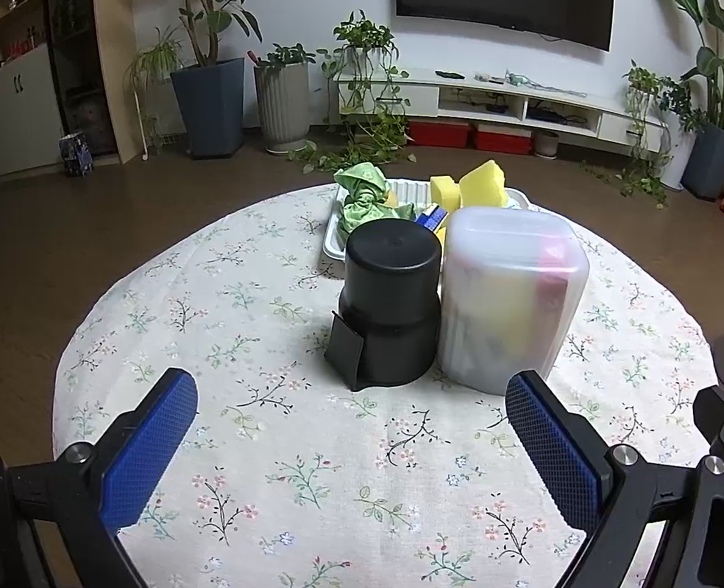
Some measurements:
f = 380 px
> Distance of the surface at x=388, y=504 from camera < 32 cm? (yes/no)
Yes.
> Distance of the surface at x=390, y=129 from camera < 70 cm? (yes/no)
No.
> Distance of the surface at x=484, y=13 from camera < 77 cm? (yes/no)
No.
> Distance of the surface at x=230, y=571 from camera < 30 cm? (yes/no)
Yes.
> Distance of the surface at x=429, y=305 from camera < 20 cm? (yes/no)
No.
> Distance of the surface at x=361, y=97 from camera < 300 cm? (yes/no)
Yes.
